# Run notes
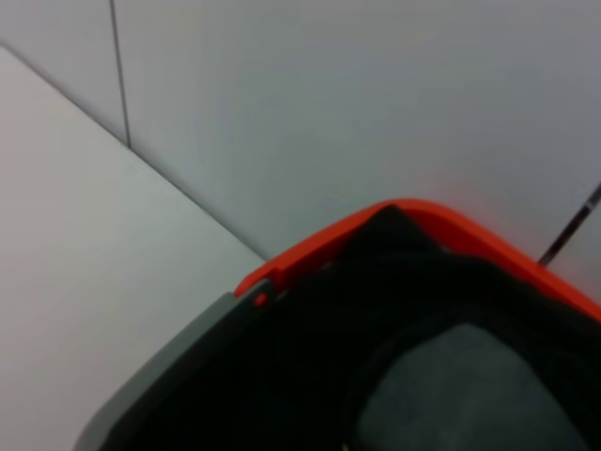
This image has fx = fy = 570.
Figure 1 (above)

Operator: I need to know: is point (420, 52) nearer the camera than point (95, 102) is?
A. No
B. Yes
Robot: B
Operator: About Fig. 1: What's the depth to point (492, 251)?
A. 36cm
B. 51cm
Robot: A
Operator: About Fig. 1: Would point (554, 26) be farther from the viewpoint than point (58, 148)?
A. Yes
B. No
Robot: B
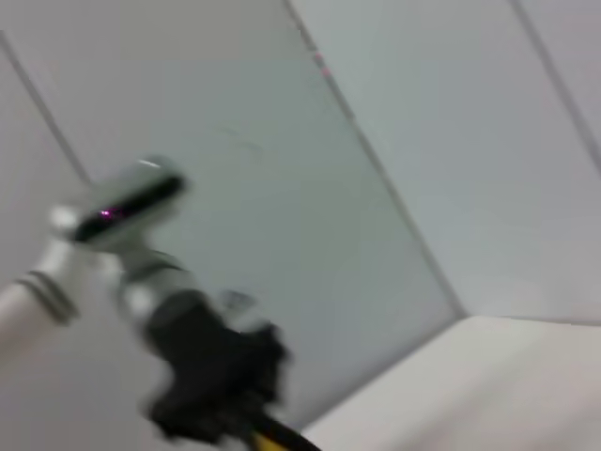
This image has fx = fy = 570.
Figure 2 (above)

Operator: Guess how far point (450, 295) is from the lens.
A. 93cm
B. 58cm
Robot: A
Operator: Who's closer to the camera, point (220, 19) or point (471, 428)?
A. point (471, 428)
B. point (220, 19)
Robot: A
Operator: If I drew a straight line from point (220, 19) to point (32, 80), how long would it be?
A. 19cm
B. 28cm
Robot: B
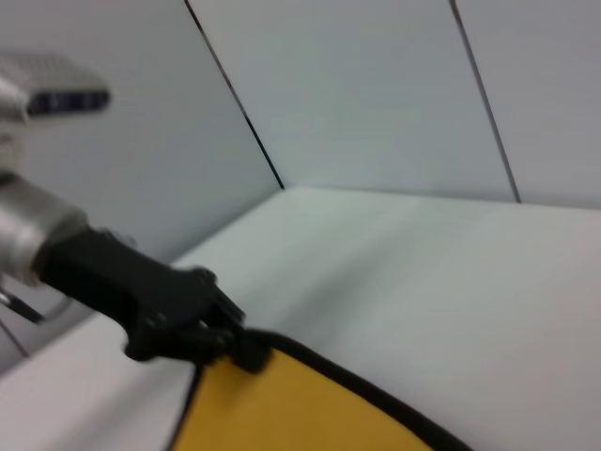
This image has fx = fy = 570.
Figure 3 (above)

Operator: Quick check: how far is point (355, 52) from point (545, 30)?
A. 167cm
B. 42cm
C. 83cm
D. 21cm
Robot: D
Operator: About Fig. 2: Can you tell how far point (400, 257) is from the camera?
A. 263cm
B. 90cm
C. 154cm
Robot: B
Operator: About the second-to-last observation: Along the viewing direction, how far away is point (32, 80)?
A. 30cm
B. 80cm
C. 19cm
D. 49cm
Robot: B
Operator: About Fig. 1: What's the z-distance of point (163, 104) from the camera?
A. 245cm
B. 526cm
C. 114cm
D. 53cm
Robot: D
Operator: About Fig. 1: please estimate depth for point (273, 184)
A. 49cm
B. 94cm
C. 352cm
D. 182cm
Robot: A
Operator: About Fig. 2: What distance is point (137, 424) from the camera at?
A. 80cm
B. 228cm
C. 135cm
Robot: A
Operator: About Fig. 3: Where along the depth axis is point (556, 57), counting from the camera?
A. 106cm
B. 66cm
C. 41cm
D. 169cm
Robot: C
